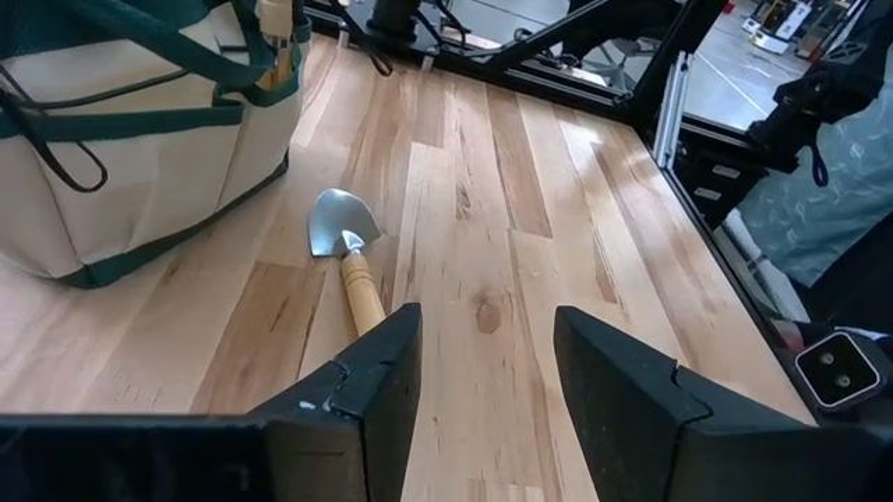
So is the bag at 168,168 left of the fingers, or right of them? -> Left.
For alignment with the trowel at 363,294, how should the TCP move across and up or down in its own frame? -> Left by 6.2 centimetres / down by 5.8 centimetres.
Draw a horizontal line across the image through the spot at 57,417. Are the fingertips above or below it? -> Above.
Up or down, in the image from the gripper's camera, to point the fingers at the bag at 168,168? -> Up.
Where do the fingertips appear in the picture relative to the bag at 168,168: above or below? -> Below.
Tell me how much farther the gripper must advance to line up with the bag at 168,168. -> 11.7 centimetres.
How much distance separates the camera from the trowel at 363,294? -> 26.8 centimetres.
